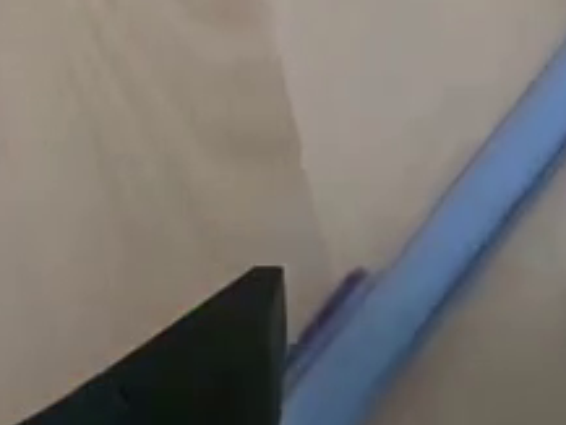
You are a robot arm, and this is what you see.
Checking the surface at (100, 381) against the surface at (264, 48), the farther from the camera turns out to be the surface at (264, 48).
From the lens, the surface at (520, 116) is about 0.121 m away.
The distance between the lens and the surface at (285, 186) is 0.128 m.
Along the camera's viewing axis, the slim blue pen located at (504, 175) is 0.120 m out.
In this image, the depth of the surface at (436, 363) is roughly 0.122 m.
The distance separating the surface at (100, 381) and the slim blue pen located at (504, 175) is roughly 0.068 m.
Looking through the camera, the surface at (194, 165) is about 0.131 m away.
